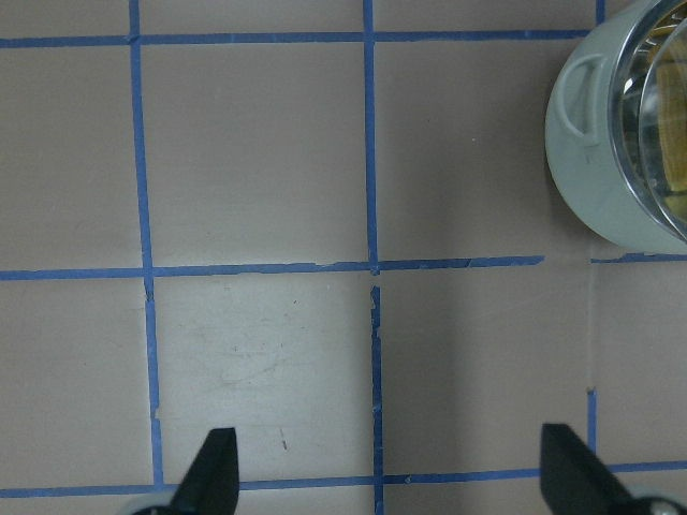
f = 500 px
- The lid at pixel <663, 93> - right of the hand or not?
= yes
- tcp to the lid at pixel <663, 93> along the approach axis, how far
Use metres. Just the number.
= 0.244
